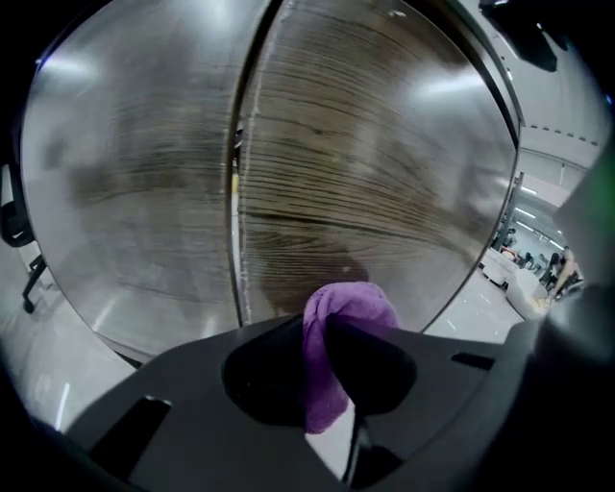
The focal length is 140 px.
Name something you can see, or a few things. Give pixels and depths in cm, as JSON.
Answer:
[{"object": "cloth", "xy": [352, 304], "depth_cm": 10.2}, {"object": "wood-grain cabinet doors", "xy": [374, 163], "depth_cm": 7.4}]

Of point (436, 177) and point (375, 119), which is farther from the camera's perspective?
point (436, 177)

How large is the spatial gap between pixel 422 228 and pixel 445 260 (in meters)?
0.086

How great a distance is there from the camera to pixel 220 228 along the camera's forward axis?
7.4 cm

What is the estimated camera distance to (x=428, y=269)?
138mm

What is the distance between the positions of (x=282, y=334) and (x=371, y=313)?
0.071 meters

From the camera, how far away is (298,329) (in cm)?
9.1

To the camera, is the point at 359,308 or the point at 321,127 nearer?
the point at 321,127

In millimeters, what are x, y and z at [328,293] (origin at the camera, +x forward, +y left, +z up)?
(104, -13, -36)

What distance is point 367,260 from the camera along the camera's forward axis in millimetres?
109

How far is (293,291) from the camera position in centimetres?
11.0

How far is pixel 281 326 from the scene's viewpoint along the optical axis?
0.081 metres

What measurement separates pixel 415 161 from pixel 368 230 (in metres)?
0.058

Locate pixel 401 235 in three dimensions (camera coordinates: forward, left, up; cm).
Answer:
(10.4, -7.2, 0.8)

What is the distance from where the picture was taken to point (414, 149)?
7.3cm

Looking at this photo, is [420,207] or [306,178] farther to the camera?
[420,207]

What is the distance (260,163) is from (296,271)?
0.070 meters

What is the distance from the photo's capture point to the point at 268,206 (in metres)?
0.075
